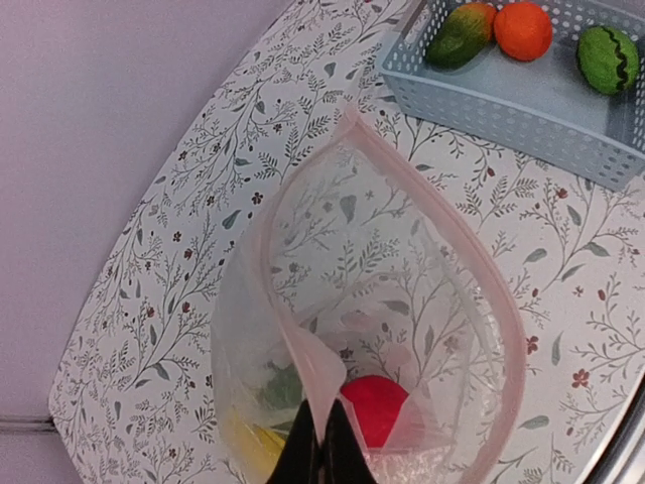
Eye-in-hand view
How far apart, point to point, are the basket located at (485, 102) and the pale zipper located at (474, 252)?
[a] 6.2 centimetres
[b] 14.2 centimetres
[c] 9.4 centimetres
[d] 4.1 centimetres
b
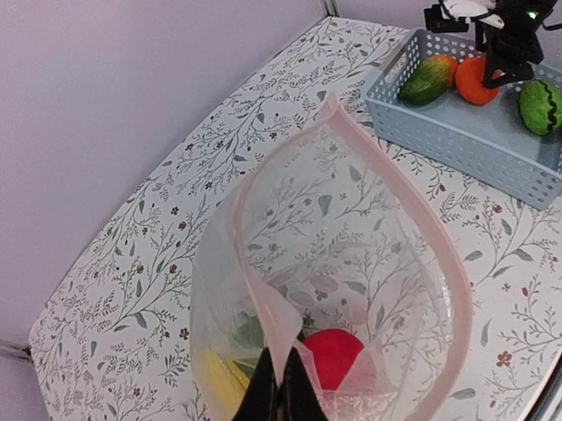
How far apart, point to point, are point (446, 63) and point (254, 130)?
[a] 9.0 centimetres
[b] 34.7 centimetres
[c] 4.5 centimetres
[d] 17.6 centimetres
b
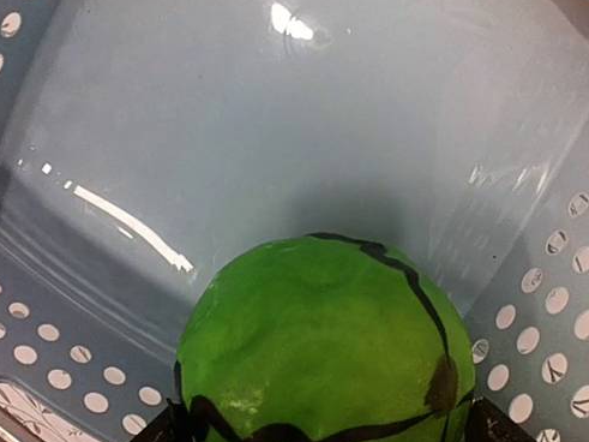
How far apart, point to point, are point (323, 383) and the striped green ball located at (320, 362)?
0.4 centimetres
